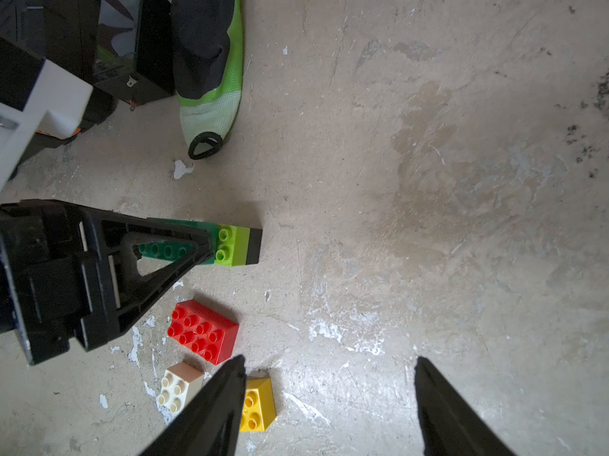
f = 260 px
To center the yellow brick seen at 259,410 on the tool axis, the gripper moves 0.055 m to the left and 0.136 m down.
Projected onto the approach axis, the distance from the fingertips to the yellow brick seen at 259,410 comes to 0.065 m.
